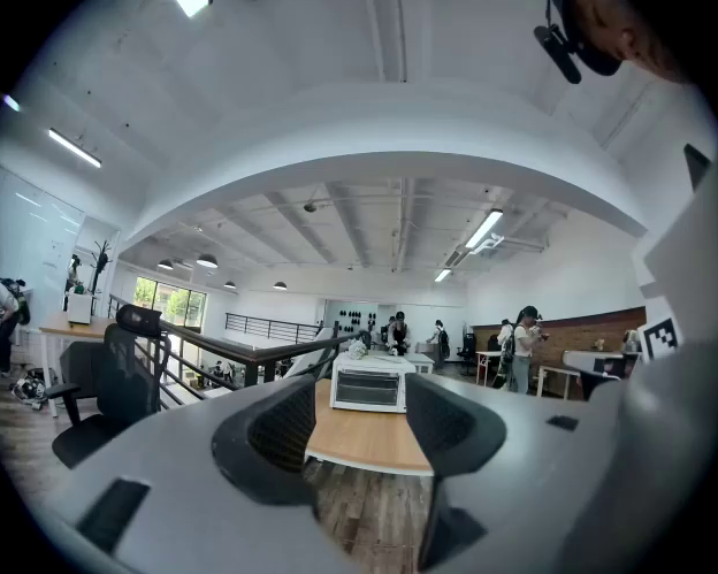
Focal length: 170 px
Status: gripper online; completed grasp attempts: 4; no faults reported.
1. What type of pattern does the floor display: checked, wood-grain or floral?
Wood-grain
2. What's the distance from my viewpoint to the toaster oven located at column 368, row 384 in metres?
around 0.8m
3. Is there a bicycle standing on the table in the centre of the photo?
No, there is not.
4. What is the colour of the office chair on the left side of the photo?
Black
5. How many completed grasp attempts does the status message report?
4 grasp attempts
